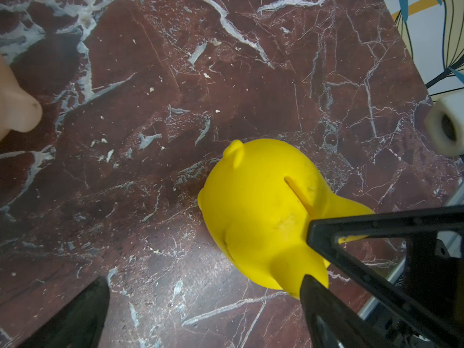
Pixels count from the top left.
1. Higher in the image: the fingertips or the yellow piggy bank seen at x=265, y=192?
the yellow piggy bank seen at x=265, y=192
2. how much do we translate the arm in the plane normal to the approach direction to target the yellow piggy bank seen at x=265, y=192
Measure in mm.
right 40; up 21
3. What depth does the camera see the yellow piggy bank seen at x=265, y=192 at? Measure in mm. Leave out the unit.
125
